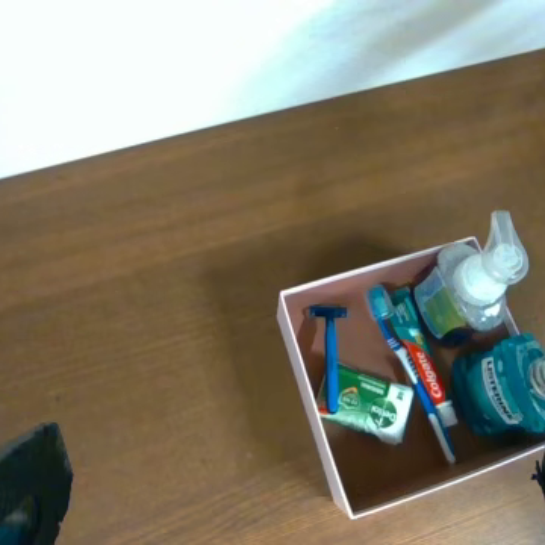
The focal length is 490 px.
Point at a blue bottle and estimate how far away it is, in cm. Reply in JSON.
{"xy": [515, 385], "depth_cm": 38.8}
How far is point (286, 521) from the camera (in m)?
0.46
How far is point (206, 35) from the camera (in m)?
0.46
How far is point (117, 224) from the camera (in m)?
0.54
